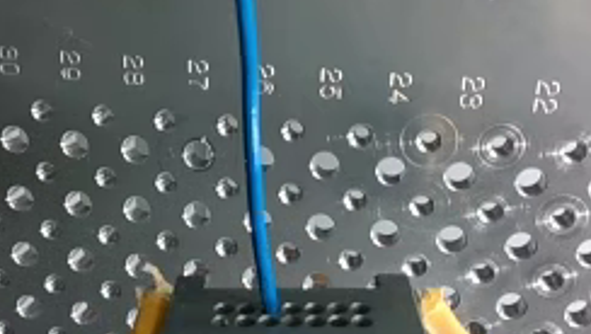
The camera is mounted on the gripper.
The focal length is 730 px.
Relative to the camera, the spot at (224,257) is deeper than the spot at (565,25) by 3.4 cm.
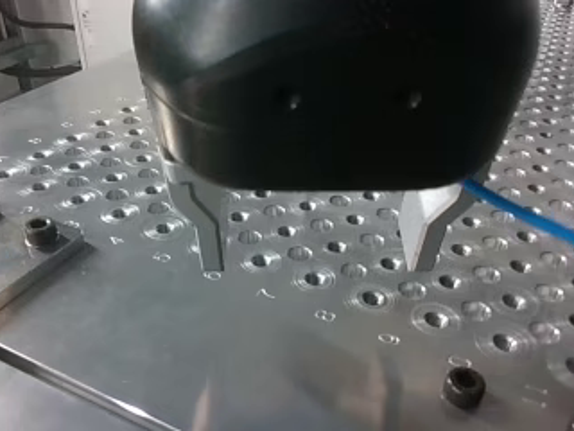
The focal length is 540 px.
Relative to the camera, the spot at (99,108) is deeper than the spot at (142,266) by 10.6 cm.
